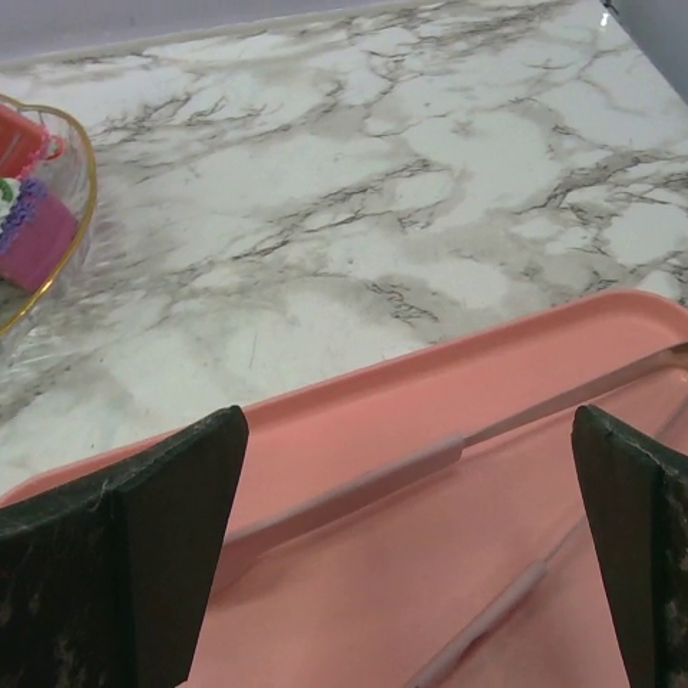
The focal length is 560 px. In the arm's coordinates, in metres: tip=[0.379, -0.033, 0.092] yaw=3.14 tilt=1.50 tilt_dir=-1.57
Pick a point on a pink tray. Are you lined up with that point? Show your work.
Pink tray: at (351, 605)
Going straight down, the gripper lands at: (419, 520)
Gap right in the picture ≈ -0.024 m
Gap up in the picture ≈ -0.030 m
Picture right, in the arm's axes = (cos(yaw), sin(yaw)) = (cos(3.14), sin(3.14)) = (-1.000, 0.002)
Picture up, in the arm's axes = (-sin(yaw), cos(yaw)) = (-0.002, -1.000)
Move = gap right * picture right + gap up * picture up = -0.024 * (-1.000, 0.002) + (-0.030) * (-0.002, -1.000) = (0.024, 0.030) m
Goal = tip + move = (0.379, -0.033) + (0.024, 0.030) = (0.403, -0.003) m
Distance to move = sqrt(0.024^2 + 0.030^2) = 0.038 m
Lined up (within 0.02 m)? 0.038 >= 0.02, so no
